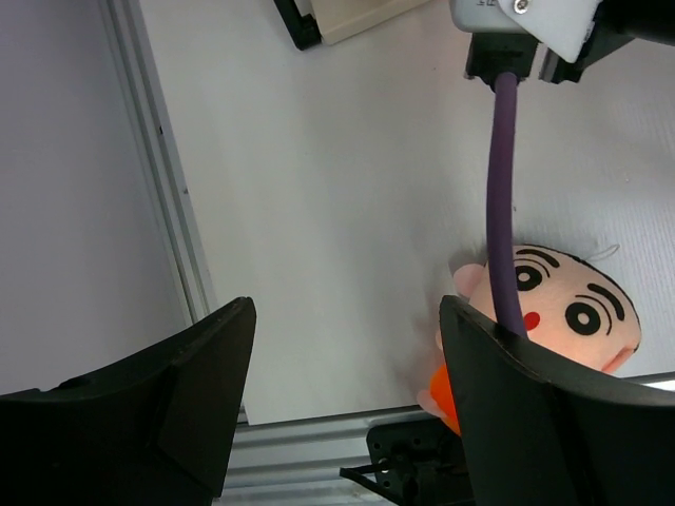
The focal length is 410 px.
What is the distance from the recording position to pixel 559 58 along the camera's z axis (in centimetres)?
17.8

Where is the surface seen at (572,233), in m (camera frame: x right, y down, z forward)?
(0.194, -0.017, 0.347)

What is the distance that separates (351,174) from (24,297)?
0.285 m

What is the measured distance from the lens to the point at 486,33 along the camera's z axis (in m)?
0.141

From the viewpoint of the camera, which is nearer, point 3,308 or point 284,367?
point 3,308

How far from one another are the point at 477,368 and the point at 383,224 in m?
0.283

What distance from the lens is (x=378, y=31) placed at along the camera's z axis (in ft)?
1.193

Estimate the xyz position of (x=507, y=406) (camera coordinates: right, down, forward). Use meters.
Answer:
(0.034, 0.032, 0.085)

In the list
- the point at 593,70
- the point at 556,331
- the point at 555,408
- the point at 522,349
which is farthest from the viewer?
the point at 593,70

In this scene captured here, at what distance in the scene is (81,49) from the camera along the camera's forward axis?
415mm

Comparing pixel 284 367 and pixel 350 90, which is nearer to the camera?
pixel 350 90

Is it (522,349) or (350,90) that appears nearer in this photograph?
(522,349)

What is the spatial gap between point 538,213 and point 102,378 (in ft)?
1.157

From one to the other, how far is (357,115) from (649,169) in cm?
24.6

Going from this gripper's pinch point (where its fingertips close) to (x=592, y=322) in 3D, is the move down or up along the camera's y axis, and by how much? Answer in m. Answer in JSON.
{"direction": "down", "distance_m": 0.026}

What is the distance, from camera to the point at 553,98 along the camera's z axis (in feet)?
1.110

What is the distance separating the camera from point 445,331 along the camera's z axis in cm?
13.8

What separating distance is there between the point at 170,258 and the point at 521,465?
0.447 meters

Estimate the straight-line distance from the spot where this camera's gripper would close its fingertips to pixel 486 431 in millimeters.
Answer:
66

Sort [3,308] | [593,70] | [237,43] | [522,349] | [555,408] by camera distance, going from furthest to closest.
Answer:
1. [237,43]
2. [593,70]
3. [3,308]
4. [522,349]
5. [555,408]

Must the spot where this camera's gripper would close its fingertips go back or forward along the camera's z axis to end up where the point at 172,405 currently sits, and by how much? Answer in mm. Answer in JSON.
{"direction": "back", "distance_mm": 68}

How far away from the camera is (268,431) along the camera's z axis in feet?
1.435

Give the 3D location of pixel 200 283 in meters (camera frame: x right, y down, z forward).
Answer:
(-0.154, 0.032, 0.447)

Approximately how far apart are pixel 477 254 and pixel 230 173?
250 mm

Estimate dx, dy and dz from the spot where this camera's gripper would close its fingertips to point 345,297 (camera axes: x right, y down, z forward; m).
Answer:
(0.001, 0.023, 0.250)

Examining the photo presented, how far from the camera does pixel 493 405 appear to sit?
94 millimetres

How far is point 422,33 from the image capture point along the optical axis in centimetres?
35.6
